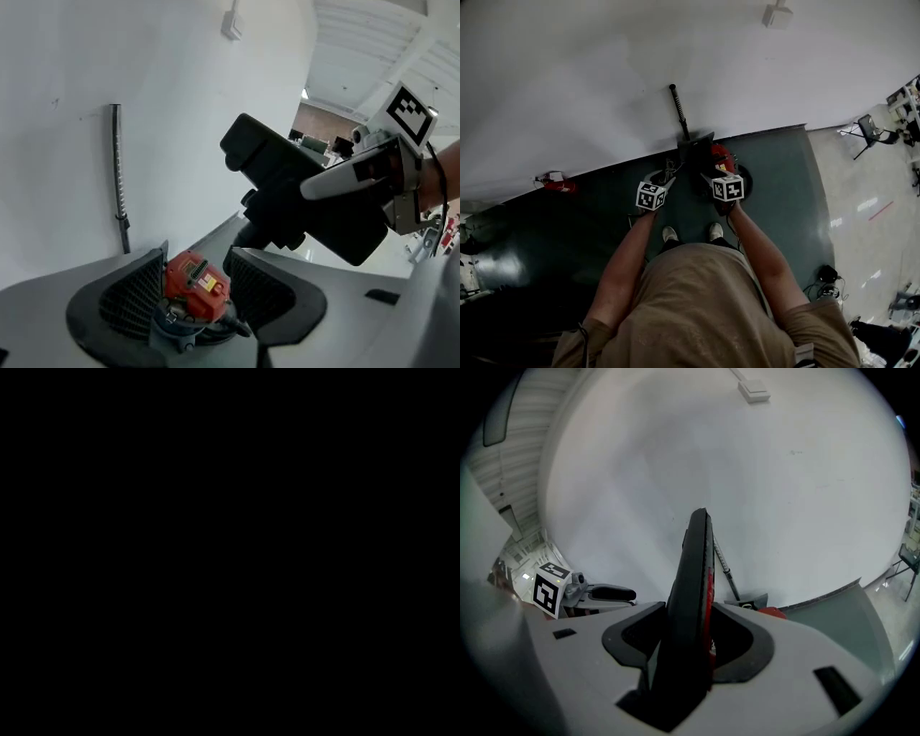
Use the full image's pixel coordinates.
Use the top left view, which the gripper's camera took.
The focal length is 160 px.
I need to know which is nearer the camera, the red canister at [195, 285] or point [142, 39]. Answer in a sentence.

It's point [142, 39].

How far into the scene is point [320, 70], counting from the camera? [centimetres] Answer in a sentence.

It's roughly 302.1 cm from the lens.

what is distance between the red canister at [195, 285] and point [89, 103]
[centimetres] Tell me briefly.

Close to 70.3 cm.

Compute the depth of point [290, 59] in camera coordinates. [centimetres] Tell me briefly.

115.9 cm from the camera.

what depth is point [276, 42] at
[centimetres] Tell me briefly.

Roughly 83.8 cm.

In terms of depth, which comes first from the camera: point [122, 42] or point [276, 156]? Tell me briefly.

Looks like point [276, 156].

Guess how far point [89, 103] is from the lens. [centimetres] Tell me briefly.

Maybe 25.4 cm.

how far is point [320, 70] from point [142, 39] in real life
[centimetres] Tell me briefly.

Around 418.7 cm, point to point.

